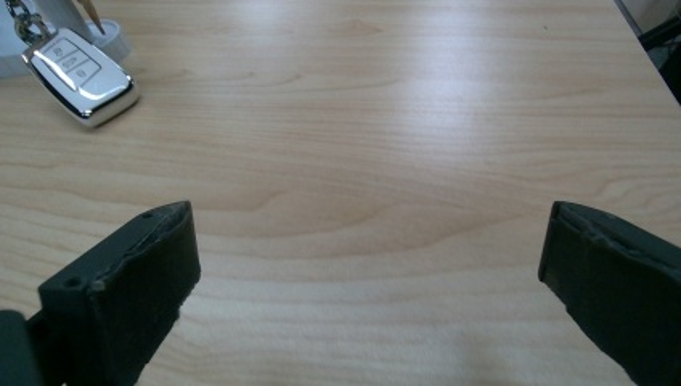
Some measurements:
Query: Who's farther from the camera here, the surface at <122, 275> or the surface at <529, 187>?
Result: the surface at <529, 187>
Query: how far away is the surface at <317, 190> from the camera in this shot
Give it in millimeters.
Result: 168 mm
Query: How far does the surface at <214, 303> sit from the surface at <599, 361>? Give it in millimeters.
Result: 138 mm
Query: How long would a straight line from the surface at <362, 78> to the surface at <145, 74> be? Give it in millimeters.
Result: 155 mm
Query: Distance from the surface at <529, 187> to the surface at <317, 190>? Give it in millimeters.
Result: 98 mm
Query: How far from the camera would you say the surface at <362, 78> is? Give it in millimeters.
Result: 223 mm
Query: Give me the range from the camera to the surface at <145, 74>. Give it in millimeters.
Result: 247 mm
